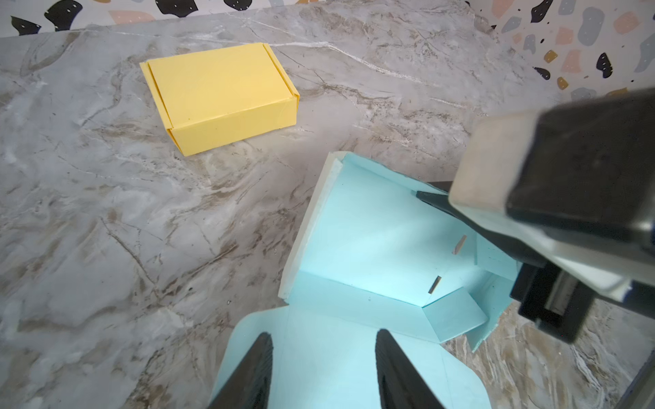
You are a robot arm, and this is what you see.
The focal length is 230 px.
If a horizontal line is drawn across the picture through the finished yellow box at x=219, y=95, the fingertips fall below it.
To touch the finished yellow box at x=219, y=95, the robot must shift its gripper 11.6 centimetres to the left, 8.4 centimetres up and 23.4 centimetres forward.
